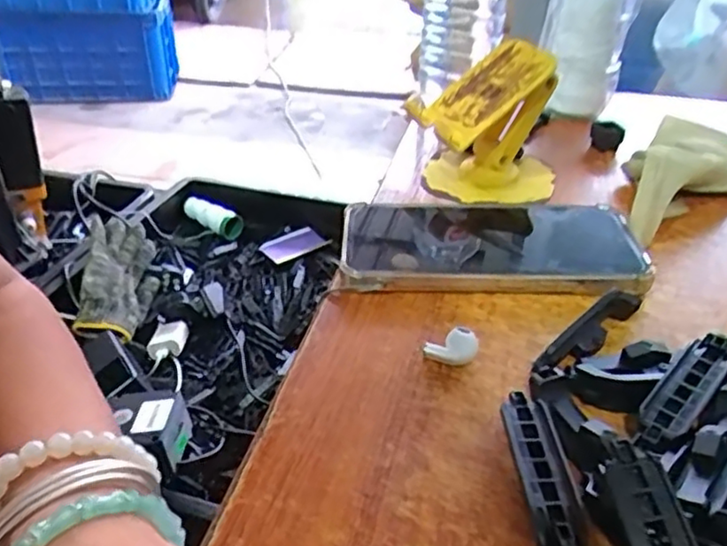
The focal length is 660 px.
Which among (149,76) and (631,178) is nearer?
(631,178)

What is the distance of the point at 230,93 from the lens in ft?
8.087

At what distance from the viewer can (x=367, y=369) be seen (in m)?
0.308

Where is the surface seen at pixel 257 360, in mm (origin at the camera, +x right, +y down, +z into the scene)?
(-132, 109, 814)

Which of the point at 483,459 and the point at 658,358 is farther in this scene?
the point at 658,358

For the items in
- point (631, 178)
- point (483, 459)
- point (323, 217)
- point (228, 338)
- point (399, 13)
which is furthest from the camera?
point (399, 13)

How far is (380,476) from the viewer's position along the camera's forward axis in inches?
10.04

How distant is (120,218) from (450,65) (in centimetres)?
60.6

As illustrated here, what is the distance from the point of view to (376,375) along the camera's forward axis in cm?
30.4

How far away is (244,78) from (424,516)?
8.355ft

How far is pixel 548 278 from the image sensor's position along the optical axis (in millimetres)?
347

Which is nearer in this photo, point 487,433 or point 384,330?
point 487,433

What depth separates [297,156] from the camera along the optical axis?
74.92 inches

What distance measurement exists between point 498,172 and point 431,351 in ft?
0.632

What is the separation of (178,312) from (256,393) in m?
0.188

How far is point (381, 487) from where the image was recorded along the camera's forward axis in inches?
9.88

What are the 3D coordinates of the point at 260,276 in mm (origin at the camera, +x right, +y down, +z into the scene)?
(-151, 5, 966)

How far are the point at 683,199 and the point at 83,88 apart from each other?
87.45 inches

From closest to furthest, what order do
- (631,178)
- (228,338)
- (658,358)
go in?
(658,358), (631,178), (228,338)

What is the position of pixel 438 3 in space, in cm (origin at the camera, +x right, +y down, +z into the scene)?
(6.0, -21.5, 53.1)

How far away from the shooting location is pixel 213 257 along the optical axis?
101.0 centimetres

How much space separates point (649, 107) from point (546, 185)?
26.3cm

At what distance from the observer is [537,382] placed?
282 mm
